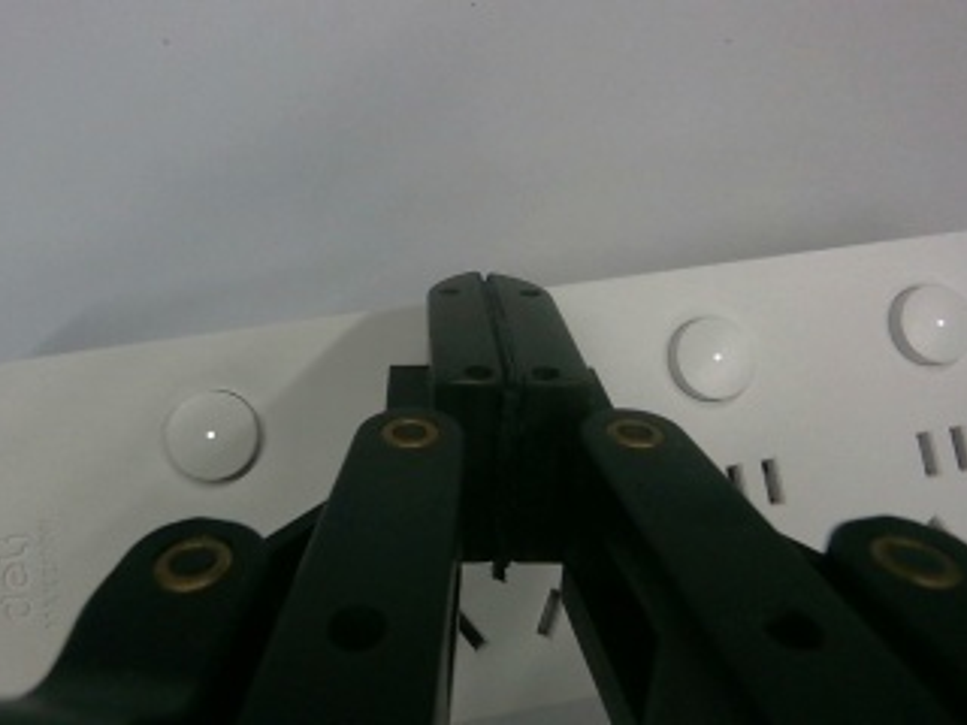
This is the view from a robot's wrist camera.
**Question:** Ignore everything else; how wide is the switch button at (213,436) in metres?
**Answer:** Approximately 0.014 metres.

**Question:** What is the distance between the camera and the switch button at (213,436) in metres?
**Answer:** Approximately 0.106 metres.

